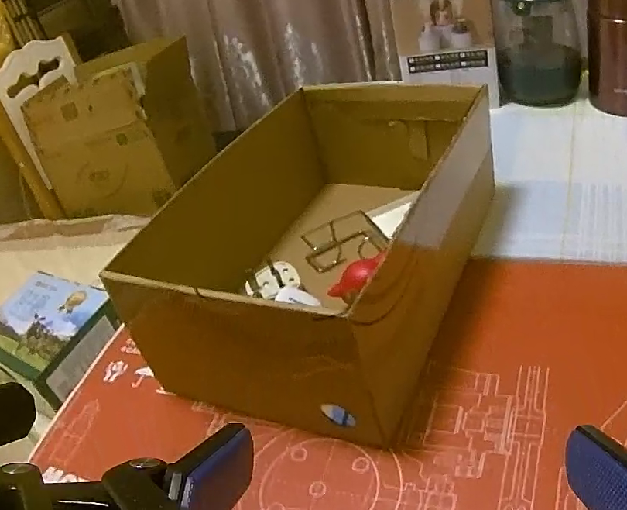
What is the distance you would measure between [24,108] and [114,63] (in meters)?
0.270

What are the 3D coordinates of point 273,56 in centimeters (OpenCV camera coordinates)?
(-15.2, -67.9, 191.1)

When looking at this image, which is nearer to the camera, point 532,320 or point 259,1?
point 532,320

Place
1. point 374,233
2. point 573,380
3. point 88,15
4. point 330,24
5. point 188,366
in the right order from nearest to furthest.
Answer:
point 573,380 → point 188,366 → point 374,233 → point 330,24 → point 88,15

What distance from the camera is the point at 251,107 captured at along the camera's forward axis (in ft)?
6.731

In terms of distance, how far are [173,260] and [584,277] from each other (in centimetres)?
35.9

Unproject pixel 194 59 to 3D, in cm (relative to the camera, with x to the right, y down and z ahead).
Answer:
(-44.1, -69.5, 196.8)

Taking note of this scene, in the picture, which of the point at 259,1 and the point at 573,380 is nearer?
the point at 573,380

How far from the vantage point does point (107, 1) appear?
76.36 inches

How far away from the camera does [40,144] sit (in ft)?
4.628

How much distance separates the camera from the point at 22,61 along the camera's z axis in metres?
1.434

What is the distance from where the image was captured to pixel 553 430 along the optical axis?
1.176 ft

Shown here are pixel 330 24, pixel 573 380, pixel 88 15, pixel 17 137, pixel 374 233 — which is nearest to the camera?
pixel 573 380

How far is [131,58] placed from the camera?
56.00 inches

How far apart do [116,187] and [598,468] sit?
1.448 m

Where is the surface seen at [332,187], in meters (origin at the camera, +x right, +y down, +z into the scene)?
(0.022, -0.081, 0.691)

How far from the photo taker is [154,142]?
4.317ft

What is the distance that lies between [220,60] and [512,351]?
177.0 cm

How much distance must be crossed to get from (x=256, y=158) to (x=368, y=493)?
1.139 feet

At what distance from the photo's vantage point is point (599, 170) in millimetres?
598

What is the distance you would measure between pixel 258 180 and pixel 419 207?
0.789 feet

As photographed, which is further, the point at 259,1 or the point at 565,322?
the point at 259,1

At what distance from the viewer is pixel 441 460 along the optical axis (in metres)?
0.365
